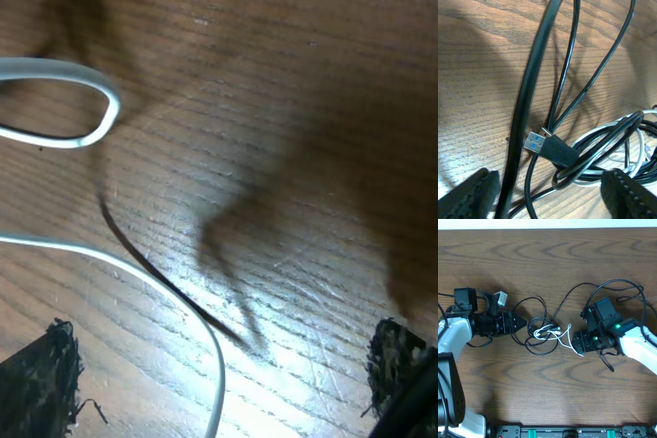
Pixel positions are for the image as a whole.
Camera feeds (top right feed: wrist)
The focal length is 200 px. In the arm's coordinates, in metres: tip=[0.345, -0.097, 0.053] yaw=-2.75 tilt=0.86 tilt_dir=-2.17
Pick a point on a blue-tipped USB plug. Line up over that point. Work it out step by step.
Blue-tipped USB plug: pixel (536, 143)
Where the gripper would land: (486, 154)
Gap right in the picture ~ 0.014 m
Gap up in the picture ~ 0.012 m
Picture right, in the arm's axes = (cos(yaw), sin(yaw)) = (cos(-2.75), sin(-2.75)) = (-0.924, -0.382)
Picture up, in the arm's axes = (-sin(yaw), cos(yaw)) = (0.382, -0.924)
Move = gap right * picture right + gap up * picture up = 0.014 * (-0.924, -0.382) + 0.012 * (0.382, -0.924) = (-0.008, -0.016) m
Target = tip + move = (0.345, -0.097) + (-0.008, -0.016) = (0.337, -0.113) m
Length of the move = sqrt((-0.008)**2 + (-0.016)**2) = 0.018 m
Lined up before moving (within 0.02 m)? 0.018 < 0.02, so yes
